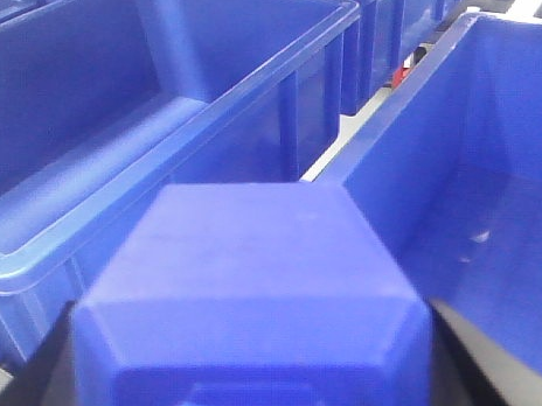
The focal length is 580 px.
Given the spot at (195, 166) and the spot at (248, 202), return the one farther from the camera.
spot at (195, 166)
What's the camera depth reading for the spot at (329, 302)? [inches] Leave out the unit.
3.0
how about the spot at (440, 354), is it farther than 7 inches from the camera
no
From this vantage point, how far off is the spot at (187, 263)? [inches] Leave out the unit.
3.3
